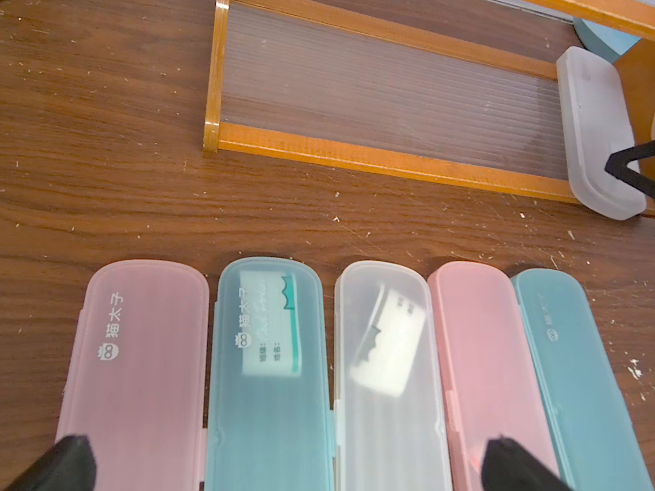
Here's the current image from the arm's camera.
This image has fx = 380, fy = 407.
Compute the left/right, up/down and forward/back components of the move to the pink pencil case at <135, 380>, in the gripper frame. left 0.095 m, down 0.084 m, forward 0.097 m
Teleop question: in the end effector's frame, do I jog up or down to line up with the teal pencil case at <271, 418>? down
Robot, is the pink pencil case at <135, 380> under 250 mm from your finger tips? yes
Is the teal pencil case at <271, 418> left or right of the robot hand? left
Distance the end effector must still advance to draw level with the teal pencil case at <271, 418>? 0.096 m
